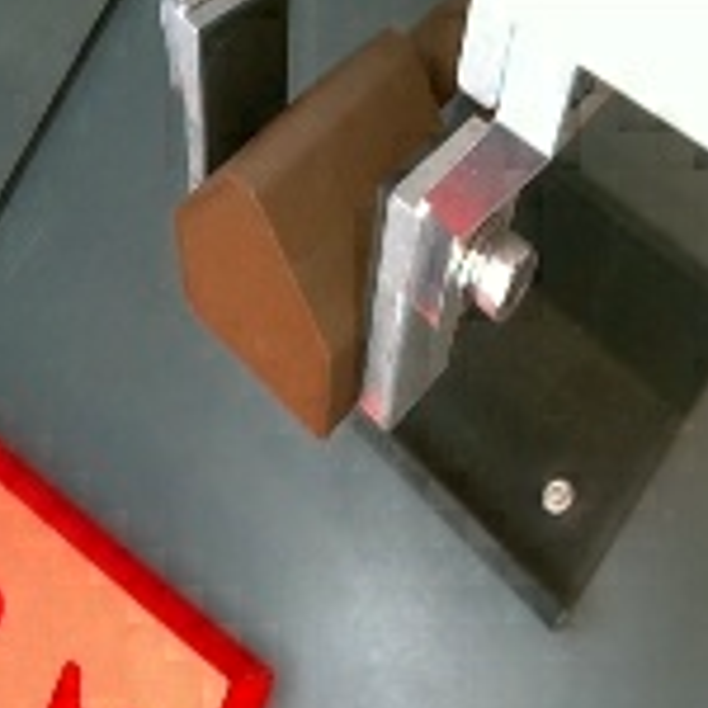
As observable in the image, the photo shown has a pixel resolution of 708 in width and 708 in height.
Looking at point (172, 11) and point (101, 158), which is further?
point (101, 158)

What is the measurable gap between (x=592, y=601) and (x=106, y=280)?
10.12 inches

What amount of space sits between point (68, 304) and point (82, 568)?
12.9 cm

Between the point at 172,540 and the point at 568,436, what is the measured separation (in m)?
0.179

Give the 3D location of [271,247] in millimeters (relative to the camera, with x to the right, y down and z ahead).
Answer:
(-15, -14, 130)

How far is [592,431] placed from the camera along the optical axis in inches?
11.63

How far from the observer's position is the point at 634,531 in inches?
11.47

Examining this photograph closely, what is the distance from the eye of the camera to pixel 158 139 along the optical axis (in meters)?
0.384

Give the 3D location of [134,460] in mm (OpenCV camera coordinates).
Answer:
(-108, 39, 353)

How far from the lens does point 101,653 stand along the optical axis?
284mm

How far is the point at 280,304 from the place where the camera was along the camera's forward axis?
0.443ft

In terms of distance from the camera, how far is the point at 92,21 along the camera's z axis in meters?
0.399

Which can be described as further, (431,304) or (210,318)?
(210,318)

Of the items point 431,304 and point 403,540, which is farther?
point 403,540

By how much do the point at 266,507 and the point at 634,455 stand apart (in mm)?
152

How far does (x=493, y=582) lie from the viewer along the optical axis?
300mm

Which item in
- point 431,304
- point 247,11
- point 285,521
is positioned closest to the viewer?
point 431,304

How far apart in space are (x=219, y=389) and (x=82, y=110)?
152 millimetres

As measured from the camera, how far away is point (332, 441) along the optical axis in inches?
12.95

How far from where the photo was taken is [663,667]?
0.280 meters

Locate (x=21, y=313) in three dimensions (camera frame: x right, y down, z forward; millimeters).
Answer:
(-182, -17, 388)

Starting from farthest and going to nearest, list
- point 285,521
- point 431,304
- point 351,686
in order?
point 285,521 > point 351,686 > point 431,304

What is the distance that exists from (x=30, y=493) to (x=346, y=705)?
0.529 ft
